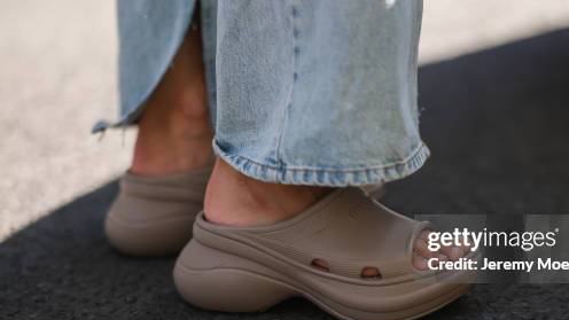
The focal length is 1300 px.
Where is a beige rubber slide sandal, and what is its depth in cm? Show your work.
Location: (316, 264)
Edge pixels: (178, 262), (467, 285)
Span in pixels = sqrt((467 - 178)^2 + (285 - 262)^2) = 290 px
Physical span ≈ 27.0 cm
Depth = focal length * physical span / span in pixels = 1300 * 27.0 / 290 = 121.0 cm
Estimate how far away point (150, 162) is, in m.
1.39
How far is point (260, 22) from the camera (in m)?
1.14
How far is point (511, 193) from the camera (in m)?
1.56
